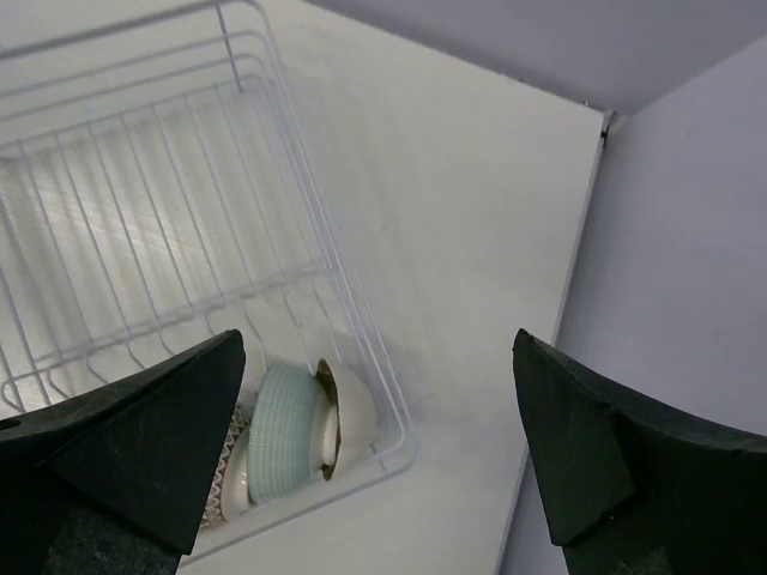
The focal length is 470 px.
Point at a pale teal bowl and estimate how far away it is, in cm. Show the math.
Pixel: (281, 470)
Opposite edges: (276, 497), (292, 364)
Apparent size = sqrt((292 - 276)^2 + (497 - 364)^2) = 134 px
Real size: about 10.0 cm
Depth = focal length * real size / apparent size = 470 * 10.0 / 134 = 35.1 cm
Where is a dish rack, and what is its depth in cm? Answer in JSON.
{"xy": [169, 222], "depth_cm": 45.7}
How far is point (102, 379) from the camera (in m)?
0.440
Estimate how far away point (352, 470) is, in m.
0.476
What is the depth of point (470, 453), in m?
0.500
